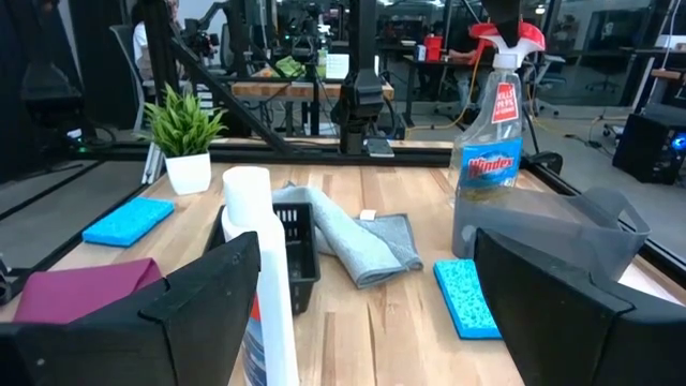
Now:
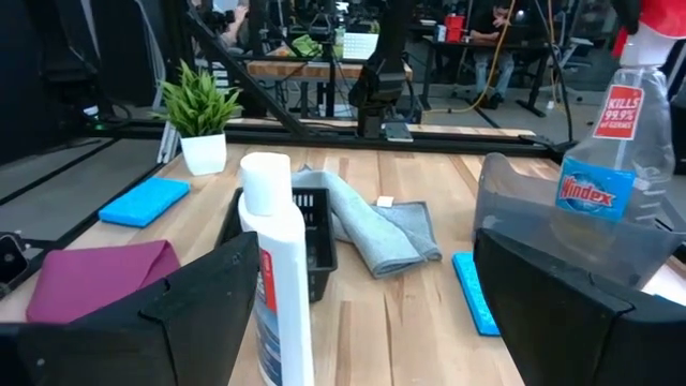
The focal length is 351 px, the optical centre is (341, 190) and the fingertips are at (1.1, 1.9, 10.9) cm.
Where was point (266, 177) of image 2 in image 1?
[246, 189]
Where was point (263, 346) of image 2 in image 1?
[248, 356]
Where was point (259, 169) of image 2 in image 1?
[240, 182]
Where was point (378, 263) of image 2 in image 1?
[361, 273]
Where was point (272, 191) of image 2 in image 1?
[253, 202]
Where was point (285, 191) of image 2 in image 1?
[266, 202]
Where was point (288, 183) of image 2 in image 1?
[269, 195]
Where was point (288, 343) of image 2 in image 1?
[273, 351]
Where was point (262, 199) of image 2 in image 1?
[243, 210]
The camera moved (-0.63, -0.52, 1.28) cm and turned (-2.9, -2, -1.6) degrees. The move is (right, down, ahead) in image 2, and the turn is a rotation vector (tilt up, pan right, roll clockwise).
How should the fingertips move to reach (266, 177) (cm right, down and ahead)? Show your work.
Same point in image 1: (246, 189)
Lens distortion: small
Corrected for the turn = (246, 189) rotated by (2.9, 2, 1.6) degrees = (259, 169)
Shift in y = 169 - 177 = -8 px, too small to triangulate
Depth by eye ≈ 18.5 cm
Right of the camera = (x - centre x) × depth / focal length = (266 - 341) × 18.5 / 351 = -4.0 cm
Down from the camera = (y - centre y) × depth / focal length = (177 - 190) × 18.5 / 351 = -0.7 cm
From the fingertips = (right, down, depth) - fingertips = (-4.0, -0.7, 18.5) - (1.1, 1.9, 10.9) = (-5.1, -2.6, 7.6) cm
Between the fingers? no
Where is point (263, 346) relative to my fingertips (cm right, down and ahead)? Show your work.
Same point in image 1: (248, 356)
Lens distortion: small
Corrected for the turn = (248, 356) rotated by (2.9, 2, 1.6) degrees = (259, 331)
Shift in y = 331 - 346 = -15 px
Pixels from centre = 331 - 190 = 141 px
Depth = (focal length × move down - pixels from centre × move ahead) / shift = (351 × (-0.52) - 141 × 1.28) / (-15) = (-182.52 - 180.48) / (-15) = -363 / (-15) = 24.2 cm
Right of the camera = (x - centre x) × depth / focal length = (263 - 341) × 24.2 / 351 = -5.4 cm
Down from the camera = (y - centre y) × depth / focal length = (346 - 190) × 24.2 / 351 = 10.8 cm
From the fingertips = (right, down, depth) - fingertips = (-5.4, 10.8, 24.2) - (1.1, 1.9, 10.9) = (-6.5, 8.9, 13.3) cm
Between the fingers? no
